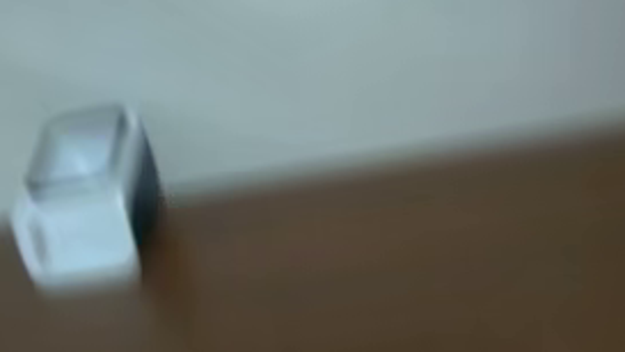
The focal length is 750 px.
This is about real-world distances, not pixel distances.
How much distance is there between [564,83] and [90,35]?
0.389m

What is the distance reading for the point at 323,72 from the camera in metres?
0.618

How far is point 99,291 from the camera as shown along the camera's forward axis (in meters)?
0.524

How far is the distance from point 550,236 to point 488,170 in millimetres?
113

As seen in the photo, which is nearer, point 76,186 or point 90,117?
point 76,186

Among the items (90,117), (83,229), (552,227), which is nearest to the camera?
(552,227)

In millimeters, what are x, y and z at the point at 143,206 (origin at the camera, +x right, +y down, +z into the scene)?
(-132, 24, 575)

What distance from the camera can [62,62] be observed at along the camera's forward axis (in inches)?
24.82

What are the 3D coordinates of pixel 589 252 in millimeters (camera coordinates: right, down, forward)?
(165, 46, 448)

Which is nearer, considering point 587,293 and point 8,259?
point 587,293

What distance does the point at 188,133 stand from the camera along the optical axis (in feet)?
2.129

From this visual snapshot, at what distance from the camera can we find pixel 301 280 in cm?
48.6

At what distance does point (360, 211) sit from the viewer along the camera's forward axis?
559mm

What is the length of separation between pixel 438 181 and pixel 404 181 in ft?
0.091

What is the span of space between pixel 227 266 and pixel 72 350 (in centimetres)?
12.1

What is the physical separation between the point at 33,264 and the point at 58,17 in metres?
0.211

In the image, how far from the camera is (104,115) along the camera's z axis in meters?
0.609

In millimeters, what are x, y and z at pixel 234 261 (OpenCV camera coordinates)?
(-56, 62, 527)

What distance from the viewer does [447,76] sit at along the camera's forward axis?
24.09 inches

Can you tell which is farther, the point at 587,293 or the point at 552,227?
the point at 552,227

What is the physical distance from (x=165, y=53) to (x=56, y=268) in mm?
200

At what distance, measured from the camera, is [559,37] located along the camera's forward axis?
0.592 m

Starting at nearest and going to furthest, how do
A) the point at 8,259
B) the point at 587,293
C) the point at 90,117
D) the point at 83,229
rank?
the point at 587,293
the point at 83,229
the point at 8,259
the point at 90,117
